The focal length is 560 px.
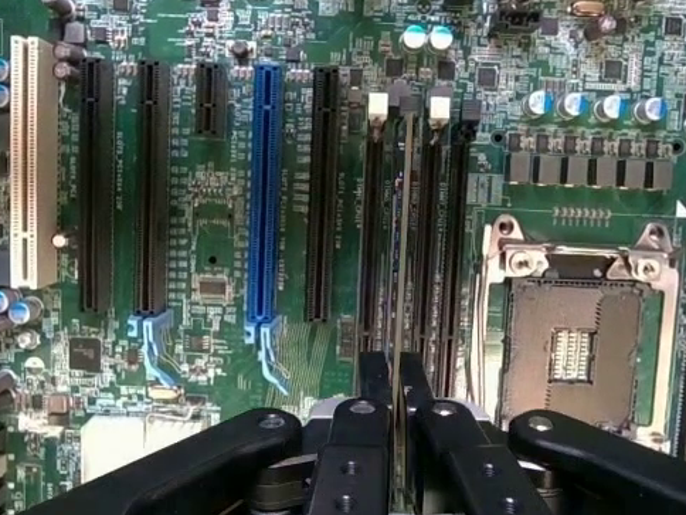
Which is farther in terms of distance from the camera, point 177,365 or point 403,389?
point 177,365

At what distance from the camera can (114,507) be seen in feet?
0.270

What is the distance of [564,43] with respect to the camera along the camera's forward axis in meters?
0.197

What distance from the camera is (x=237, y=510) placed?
0.105 meters

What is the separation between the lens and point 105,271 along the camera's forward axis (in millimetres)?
203

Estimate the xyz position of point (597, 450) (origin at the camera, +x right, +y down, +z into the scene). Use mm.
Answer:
(46, 34, 100)

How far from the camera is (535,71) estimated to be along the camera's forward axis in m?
0.198

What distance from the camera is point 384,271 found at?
0.671ft

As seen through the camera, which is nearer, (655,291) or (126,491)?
(126,491)

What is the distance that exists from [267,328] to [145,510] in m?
0.112

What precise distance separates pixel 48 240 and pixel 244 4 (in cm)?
10.9

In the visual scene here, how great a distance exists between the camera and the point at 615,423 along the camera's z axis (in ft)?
0.696

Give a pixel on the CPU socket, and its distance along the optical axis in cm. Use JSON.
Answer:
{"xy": [574, 341], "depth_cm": 20.9}

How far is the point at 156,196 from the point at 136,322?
45 mm

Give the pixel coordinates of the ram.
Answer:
(401, 256)

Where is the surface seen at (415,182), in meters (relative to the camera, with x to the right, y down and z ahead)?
(0.026, -0.027, 0.201)

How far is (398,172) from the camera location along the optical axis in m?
0.200

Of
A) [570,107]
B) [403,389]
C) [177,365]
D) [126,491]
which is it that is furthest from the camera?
[177,365]

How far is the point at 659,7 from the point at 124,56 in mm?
195
